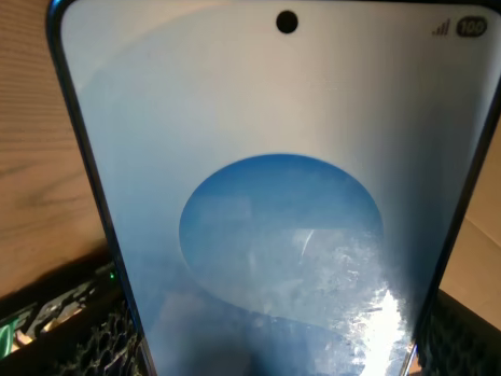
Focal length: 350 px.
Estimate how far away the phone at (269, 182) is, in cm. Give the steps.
Actual span ≈ 7.6 cm
Edge pixels: (92, 182), (475, 182)
Span in pixels = 475 − 92 = 383 px
Depth = focal length × actual span / span in pixels = 350 × 7.6 / 383 = 6.9 cm
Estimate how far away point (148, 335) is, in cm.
8.9
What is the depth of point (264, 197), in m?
0.07
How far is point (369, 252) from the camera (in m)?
0.08
